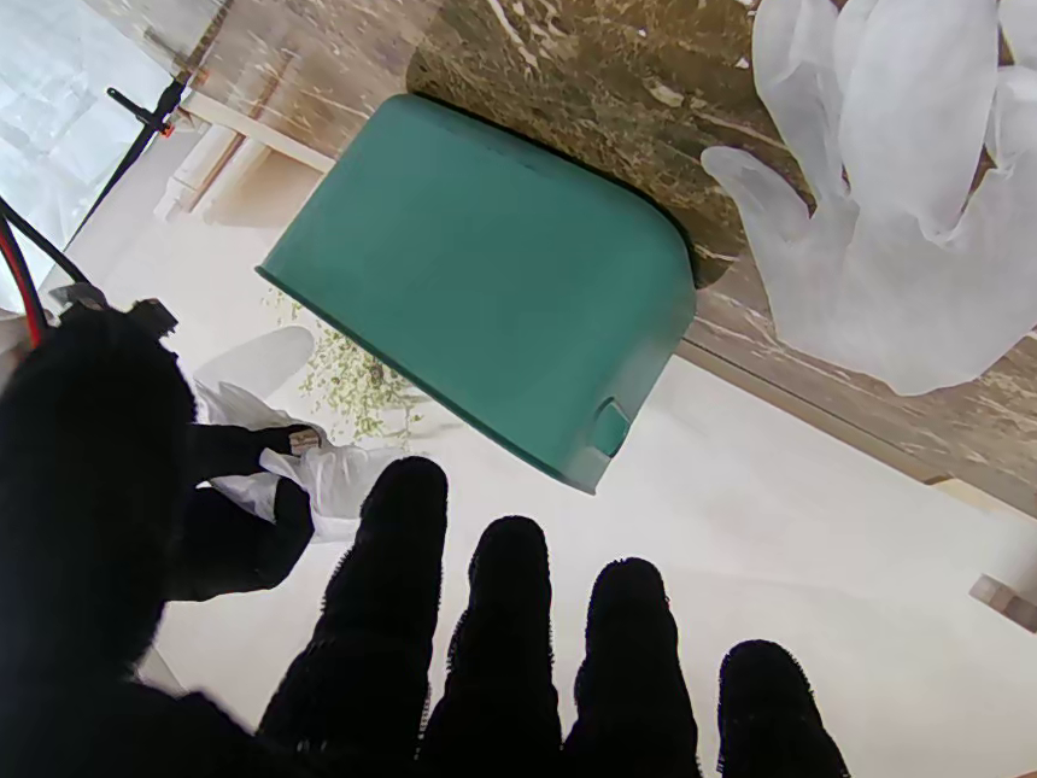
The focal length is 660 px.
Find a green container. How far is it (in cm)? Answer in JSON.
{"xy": [492, 267], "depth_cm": 35.3}
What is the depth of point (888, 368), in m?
0.267
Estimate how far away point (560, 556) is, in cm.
64.2
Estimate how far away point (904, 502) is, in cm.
53.6
